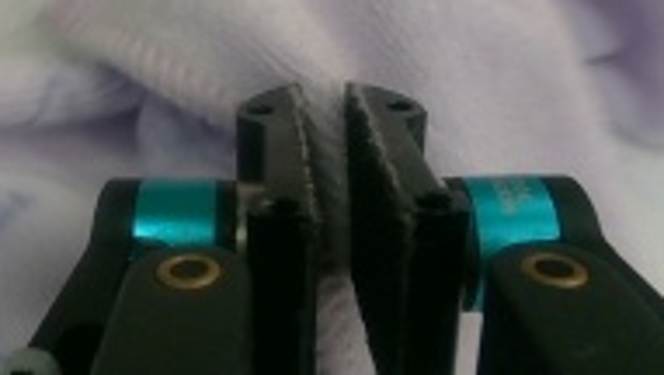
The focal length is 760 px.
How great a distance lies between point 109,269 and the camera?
0.077 m

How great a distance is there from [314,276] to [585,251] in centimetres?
2.7

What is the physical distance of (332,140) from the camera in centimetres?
11.1

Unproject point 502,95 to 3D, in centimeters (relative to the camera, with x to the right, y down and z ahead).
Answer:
(3.0, -1.7, 13.9)

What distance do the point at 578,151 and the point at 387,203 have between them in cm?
8.3

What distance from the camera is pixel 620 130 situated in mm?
180

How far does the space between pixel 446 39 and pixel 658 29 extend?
6.3 cm

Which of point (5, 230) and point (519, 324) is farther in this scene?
point (5, 230)

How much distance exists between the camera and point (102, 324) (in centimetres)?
7.2

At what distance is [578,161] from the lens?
0.509 ft

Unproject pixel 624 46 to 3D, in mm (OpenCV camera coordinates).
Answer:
(64, -32, 173)

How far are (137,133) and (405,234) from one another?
0.070 m

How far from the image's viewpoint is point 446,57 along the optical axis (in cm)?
13.0

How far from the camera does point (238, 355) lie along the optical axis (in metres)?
0.061

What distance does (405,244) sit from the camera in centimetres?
8.0

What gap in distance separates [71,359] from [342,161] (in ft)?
0.166

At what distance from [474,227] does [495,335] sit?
0.014 m

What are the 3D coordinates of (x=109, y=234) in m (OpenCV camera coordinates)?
(-0.024, 0.005, 0.081)

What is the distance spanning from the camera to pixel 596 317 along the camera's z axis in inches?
2.71

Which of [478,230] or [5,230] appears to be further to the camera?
[5,230]
